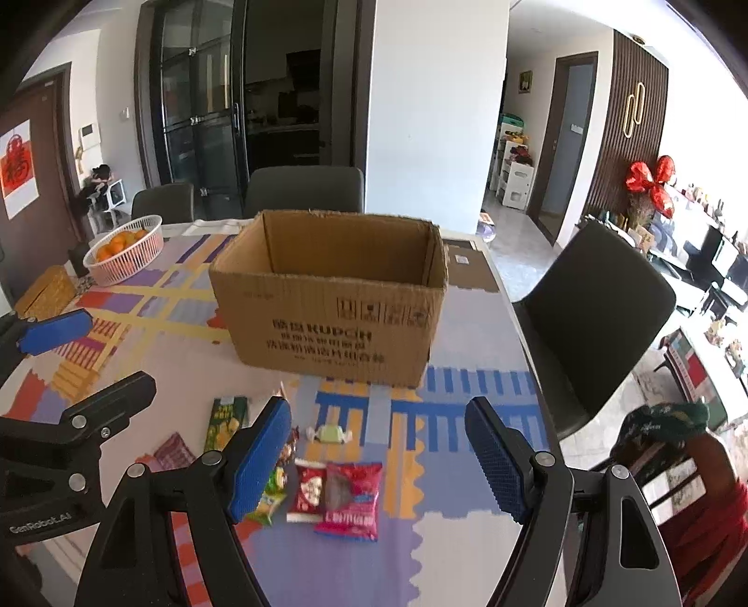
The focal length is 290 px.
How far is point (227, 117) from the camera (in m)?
1.19
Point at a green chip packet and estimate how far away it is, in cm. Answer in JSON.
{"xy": [227, 419], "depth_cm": 27.3}
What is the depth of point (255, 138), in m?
2.81
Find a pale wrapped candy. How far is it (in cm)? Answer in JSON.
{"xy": [330, 434], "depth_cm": 28.4}
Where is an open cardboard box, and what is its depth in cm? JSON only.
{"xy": [332, 303], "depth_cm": 25.6}
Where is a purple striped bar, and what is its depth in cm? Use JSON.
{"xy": [170, 450], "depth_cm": 24.3}
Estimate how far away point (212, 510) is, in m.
0.05
